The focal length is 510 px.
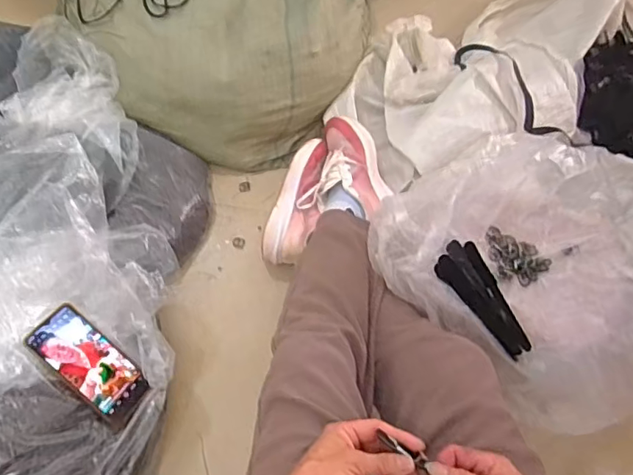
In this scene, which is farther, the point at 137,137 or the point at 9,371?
the point at 137,137

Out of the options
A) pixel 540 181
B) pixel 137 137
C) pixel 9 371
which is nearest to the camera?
pixel 9 371

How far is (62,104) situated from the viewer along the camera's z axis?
0.840 m

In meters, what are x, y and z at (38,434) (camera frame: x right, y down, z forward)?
(-0.343, 0.243, 0.605)

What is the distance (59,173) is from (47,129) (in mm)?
216

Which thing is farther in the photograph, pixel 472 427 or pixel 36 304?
pixel 36 304

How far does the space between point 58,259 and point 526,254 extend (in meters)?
0.617

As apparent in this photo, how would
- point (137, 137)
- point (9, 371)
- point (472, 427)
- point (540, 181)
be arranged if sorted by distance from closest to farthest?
point (472, 427) → point (9, 371) → point (540, 181) → point (137, 137)

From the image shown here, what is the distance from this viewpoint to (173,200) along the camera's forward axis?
861mm

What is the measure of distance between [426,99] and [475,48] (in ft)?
0.571

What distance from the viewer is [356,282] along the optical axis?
69.0 cm

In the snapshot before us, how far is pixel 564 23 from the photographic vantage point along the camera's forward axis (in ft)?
3.506

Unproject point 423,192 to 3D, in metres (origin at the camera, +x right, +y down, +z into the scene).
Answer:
(0.136, -0.058, 0.670)

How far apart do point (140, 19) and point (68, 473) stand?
0.735 meters

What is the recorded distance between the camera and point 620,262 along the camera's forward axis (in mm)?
684

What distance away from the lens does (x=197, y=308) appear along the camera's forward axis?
857 millimetres

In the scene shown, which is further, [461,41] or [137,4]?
[461,41]

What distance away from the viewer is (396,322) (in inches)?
26.44

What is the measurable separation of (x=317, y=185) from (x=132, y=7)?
470 millimetres

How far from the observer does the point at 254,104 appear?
899mm

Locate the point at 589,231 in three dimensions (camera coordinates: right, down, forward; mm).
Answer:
(358, -7, 701)

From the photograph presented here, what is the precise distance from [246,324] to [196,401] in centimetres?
14.6

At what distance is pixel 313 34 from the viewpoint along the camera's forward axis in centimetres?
89.5
